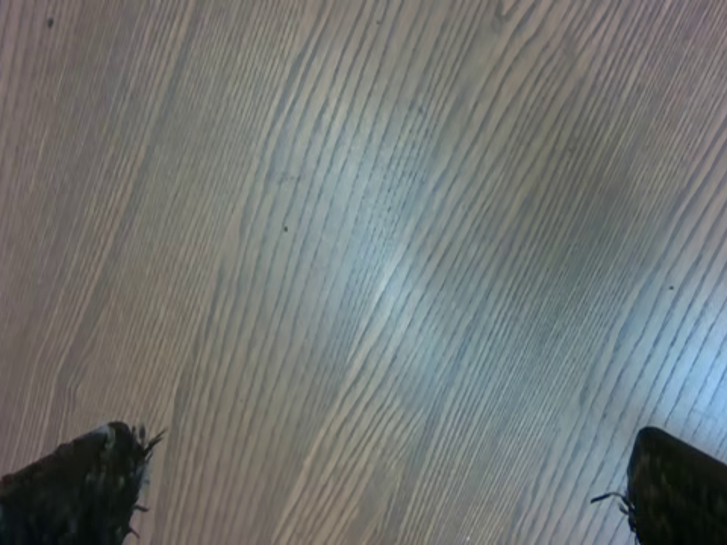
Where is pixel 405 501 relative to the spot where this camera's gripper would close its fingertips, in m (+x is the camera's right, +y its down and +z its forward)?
(0.028, 0.147, 0.292)

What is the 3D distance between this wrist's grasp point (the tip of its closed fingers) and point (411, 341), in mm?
275

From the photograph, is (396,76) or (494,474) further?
(494,474)

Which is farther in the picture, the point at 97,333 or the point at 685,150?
the point at 97,333

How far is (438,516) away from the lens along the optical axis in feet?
1.255

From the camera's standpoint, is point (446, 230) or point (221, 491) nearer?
point (446, 230)

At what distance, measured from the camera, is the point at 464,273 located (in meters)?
0.353

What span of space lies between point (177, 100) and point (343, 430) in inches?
11.11

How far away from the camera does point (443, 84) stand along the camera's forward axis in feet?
1.108

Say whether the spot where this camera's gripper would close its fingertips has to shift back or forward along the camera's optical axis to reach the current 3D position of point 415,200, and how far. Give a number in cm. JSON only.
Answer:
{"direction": "forward", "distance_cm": 25.8}

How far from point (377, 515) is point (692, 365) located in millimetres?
262

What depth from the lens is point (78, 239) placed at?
1.340ft

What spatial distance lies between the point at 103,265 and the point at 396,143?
255 mm

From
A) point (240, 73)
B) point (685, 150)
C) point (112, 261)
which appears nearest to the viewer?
point (685, 150)

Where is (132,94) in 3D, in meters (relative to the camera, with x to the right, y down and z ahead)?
(-0.175, -0.136, 0.382)

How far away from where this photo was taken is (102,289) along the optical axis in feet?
1.348

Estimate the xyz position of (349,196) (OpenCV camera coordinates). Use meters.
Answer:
(-0.010, -0.056, 0.361)

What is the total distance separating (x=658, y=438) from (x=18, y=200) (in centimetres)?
47.6

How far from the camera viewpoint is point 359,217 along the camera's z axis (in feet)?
1.187

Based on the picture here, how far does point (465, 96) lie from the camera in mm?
336

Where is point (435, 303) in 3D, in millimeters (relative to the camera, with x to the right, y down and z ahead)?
(54, 23, 360)

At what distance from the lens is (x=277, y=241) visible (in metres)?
0.376

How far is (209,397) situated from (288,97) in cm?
24.3

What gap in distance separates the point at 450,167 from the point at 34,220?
1.110 feet

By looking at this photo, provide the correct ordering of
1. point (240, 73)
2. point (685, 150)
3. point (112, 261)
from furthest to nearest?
point (112, 261)
point (240, 73)
point (685, 150)

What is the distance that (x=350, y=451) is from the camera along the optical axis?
0.389 meters

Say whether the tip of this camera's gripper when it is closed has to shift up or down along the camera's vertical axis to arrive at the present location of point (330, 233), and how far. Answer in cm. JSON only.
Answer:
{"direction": "up", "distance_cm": 6.3}
